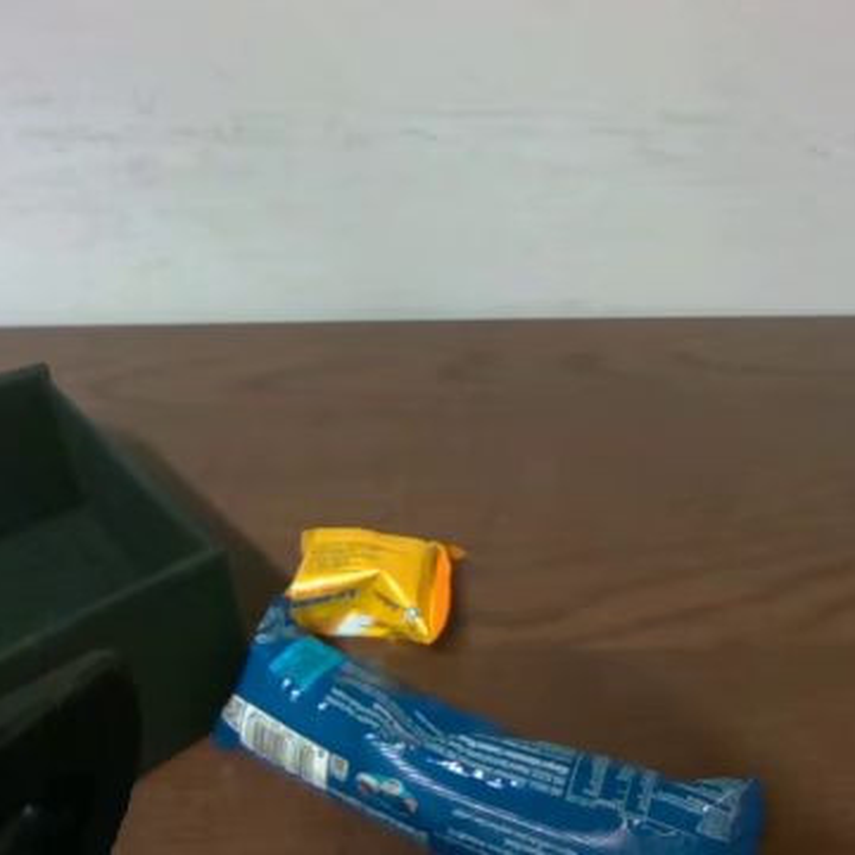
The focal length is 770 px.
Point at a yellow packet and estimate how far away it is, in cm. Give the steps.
Position in the image: (366, 592)
Edges: (298, 574), (450, 599)
Size in the image = sqrt((450 - 298)^2 + (599 - 574)^2) = 154 px
Real size: about 6.2 cm
Distance = focal length * real size / size in the image = 770 * 6.2 / 154 = 31.0 cm
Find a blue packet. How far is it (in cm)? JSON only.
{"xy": [478, 792], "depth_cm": 22.2}
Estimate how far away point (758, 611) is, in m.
0.335
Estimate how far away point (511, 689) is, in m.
0.299
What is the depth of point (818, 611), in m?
0.335
